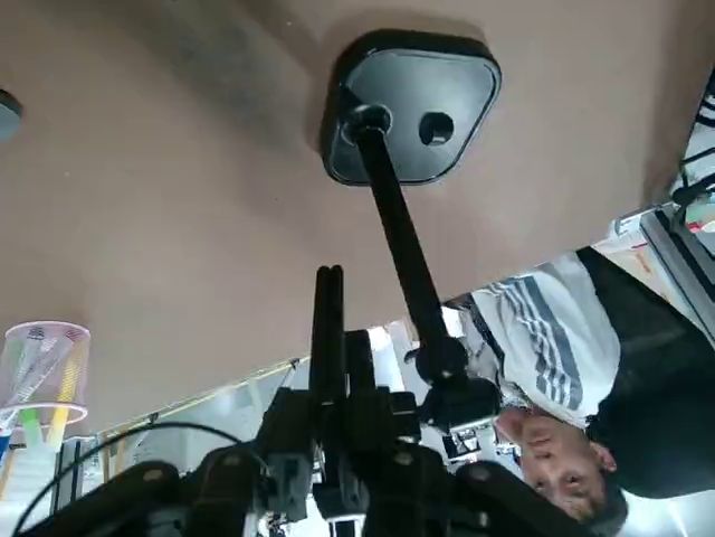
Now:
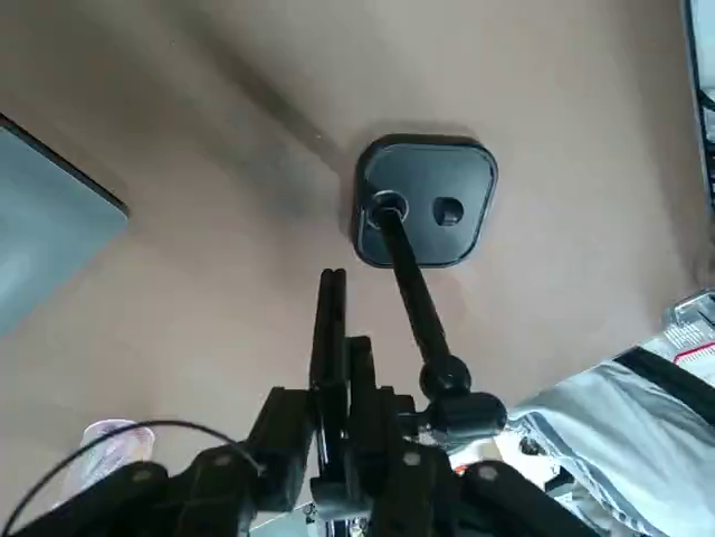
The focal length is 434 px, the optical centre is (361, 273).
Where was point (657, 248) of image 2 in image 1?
[627, 168]
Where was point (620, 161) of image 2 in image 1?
[627, 79]
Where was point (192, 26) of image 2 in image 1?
out of view
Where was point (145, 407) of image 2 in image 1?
[78, 311]
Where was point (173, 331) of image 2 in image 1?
[104, 241]
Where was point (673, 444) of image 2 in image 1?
[580, 325]
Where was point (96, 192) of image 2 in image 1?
out of view
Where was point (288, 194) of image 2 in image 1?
[245, 95]
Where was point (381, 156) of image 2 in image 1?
[370, 62]
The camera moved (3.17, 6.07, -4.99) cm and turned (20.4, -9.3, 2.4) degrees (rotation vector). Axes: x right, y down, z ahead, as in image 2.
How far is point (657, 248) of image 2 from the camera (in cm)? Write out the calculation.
Same point in image 1: (627, 168)
Lens distortion: small
Without the rotation = (627, 168) rotated by (-20.4, 9.3, -2.4) degrees = (724, 308)
Shift in x = 724 - 657 = 67 px
Pixels from centre = 724 - 361 = 363 px
Depth = (focal length * move right - pixels from centre * move ahead) / shift = (434 * 3.17 - 363 * (-4.99)) / 67 = (1375.78 - (-1811.37)) / 67 = 3187.15 / 67 = 47.6 cm
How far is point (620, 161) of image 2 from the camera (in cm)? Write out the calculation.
Same point in image 1: (627, 79)
Lens distortion: small
Without the rotation = (627, 79) rotated by (-20.4, 9.3, -2.4) degrees = (697, 221)
Shift in x = 697 - 620 = 77 px
Pixels from centre = 697 - 361 = 336 px
Depth = (focal length * move right - pixels from centre * move ahead) / shift = (434 * 3.17 - 336 * (-4.99)) / 77 = (1375.78 - (-1676.64)) / 77 = 3052.42 / 77 = 39.6 cm
